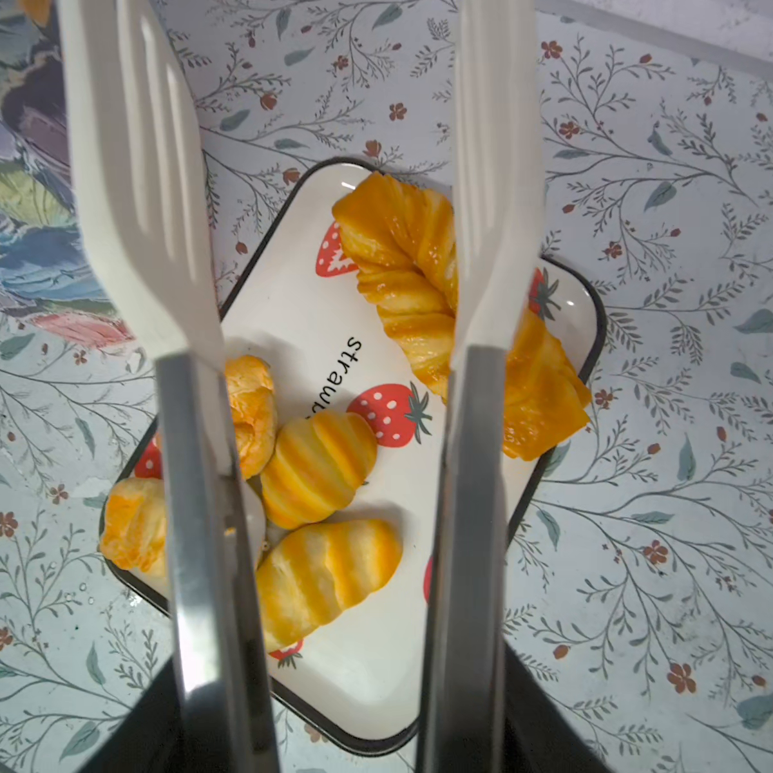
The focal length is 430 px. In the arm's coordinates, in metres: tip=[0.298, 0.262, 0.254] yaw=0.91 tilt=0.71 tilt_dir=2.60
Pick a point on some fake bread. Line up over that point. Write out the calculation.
Fake bread: at (319, 467)
Going straight down, the gripper lands at: (370, 530)
Offset right in the picture ≈ -0.032 m
Offset up in the picture ≈ 0.038 m
Picture right, in the arm's axes = (cos(yaw), sin(yaw)) = (cos(0.91), sin(0.91)) = (0.614, 0.790)
Picture up, in the arm's axes = (-sin(yaw), cos(yaw)) = (-0.790, 0.614)
Move = offset right × picture right + offset up × picture up = -0.032 × (0.614, 0.790) + 0.038 × (-0.790, 0.614) = (-0.050, -0.002) m
Target = tip + move = (0.298, 0.262) + (-0.050, -0.002) = (0.248, 0.260) m
Distance to move = √((-0.050)² + (-0.002)²) = 0.050 m
Lined up before moving (within 0.02 m)? 0.050 ≥ 0.02, so no
